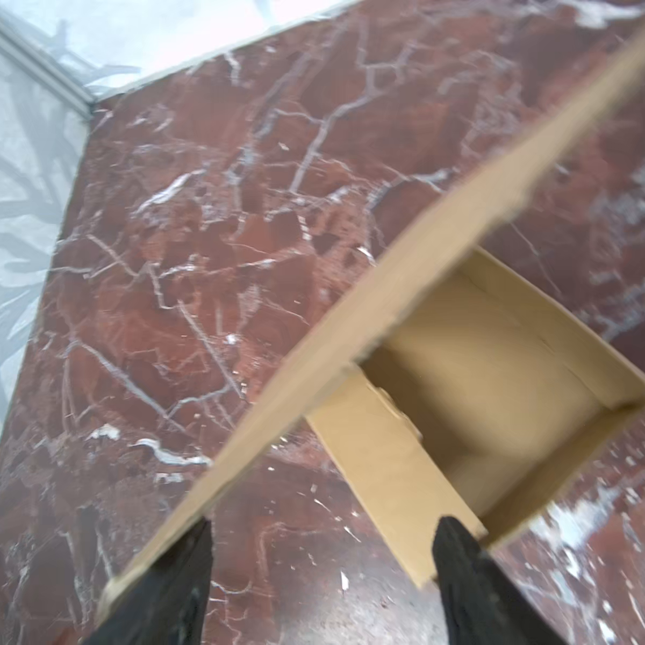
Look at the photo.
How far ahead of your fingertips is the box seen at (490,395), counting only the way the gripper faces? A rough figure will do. Approx. 14 centimetres.
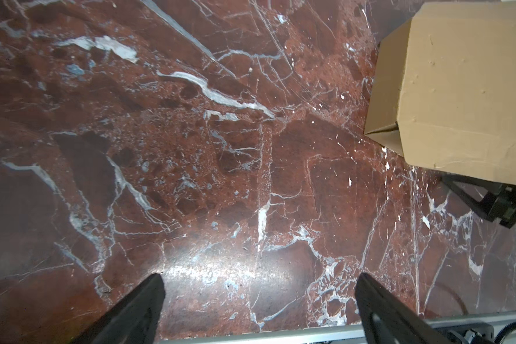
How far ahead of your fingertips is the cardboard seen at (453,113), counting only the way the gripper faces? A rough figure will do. Approx. 16 centimetres.
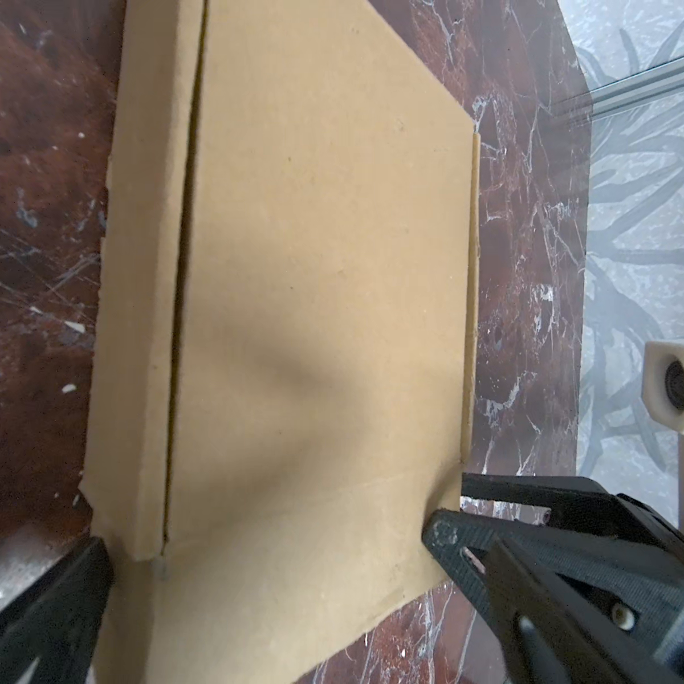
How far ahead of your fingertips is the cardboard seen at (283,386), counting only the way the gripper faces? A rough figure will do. Approx. 3 centimetres.
